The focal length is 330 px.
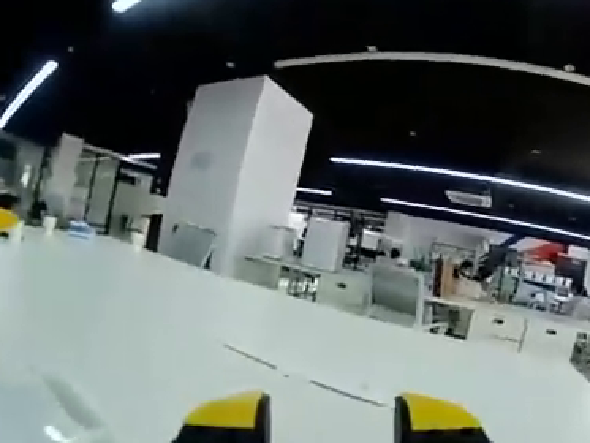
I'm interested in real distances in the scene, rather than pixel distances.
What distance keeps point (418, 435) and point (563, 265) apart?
546.9cm

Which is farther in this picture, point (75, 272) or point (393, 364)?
point (75, 272)

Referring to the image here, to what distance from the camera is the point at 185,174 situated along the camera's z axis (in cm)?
358.0

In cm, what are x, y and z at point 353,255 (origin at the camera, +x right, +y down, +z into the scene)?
(83.2, 48.2, 467.8)

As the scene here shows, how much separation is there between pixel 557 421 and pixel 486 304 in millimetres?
2212

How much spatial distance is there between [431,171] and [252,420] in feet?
15.81

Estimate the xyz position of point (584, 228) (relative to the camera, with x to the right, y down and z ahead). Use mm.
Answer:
(4681, -15, 3928)

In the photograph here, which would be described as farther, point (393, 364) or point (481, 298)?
point (481, 298)

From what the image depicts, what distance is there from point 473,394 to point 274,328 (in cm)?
44.1

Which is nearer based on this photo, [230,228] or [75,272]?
[75,272]

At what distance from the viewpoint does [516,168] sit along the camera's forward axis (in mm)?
3727

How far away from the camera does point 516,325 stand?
1.78 meters

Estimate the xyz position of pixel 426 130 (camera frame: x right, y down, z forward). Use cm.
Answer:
(155.9, -113.7, 372.6)

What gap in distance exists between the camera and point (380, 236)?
4581 mm

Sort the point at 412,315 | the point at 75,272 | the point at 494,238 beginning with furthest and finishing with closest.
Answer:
1. the point at 494,238
2. the point at 412,315
3. the point at 75,272

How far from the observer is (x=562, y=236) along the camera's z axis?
414.8 centimetres

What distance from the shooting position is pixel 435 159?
437.6 centimetres

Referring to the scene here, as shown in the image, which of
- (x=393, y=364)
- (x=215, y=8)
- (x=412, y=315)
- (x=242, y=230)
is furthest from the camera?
(x=242, y=230)

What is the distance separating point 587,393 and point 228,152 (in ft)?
10.88

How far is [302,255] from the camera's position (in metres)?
2.77

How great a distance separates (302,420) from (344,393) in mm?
111

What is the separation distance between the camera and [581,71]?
1746mm

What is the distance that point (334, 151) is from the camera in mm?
5072
